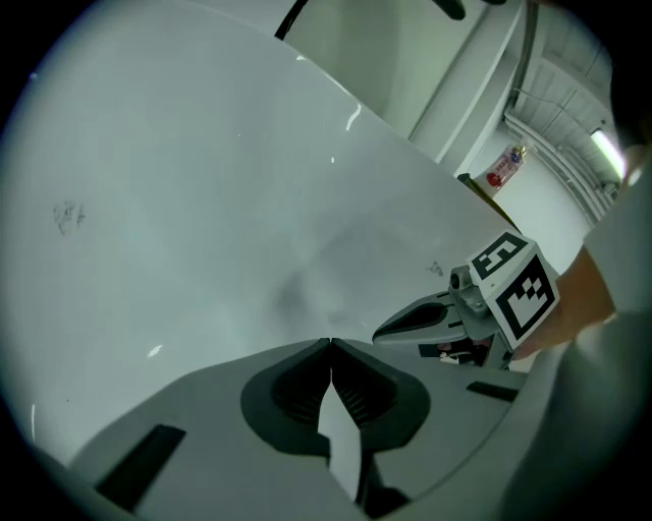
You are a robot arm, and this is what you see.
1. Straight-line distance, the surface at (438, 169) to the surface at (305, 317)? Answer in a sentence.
The surface at (305, 317) lies at a distance from the surface at (438, 169) of about 460 mm.
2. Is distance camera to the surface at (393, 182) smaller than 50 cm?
Yes.
